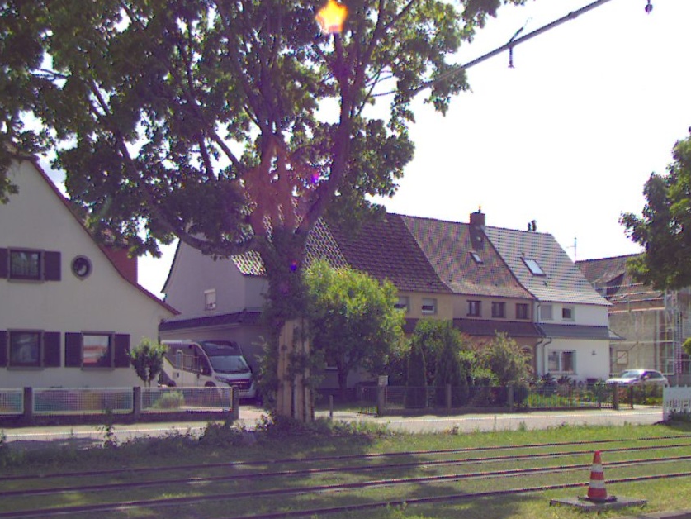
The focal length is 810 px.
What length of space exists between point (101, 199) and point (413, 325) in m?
19.9

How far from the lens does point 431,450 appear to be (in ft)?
47.9

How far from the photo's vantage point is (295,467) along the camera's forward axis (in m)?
11.9

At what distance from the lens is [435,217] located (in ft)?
166

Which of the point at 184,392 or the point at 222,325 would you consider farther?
the point at 222,325

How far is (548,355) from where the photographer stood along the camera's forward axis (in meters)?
49.7

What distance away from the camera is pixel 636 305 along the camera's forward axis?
56632 mm

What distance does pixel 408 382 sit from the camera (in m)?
30.0

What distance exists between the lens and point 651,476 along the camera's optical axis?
11257 mm

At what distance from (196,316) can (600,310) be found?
86.0 ft

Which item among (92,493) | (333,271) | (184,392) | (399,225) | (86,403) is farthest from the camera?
(399,225)

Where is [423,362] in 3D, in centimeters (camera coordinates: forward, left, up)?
(3426, -322, -417)

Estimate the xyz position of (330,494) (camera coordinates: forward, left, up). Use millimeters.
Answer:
(9489, 174, -2688)

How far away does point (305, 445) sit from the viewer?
48.6 ft

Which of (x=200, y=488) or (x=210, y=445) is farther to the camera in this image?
(x=210, y=445)

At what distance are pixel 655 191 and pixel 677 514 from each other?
69.7 ft

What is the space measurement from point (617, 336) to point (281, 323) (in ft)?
147

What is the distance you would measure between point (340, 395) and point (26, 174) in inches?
600

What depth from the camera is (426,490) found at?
9.65 metres

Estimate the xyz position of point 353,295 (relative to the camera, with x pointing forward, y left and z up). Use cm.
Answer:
(3459, -32, -147)

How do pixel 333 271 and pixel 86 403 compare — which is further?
pixel 333 271

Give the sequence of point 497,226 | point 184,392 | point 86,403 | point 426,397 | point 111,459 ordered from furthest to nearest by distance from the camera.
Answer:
1. point 497,226
2. point 426,397
3. point 184,392
4. point 86,403
5. point 111,459

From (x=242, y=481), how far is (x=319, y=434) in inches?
216
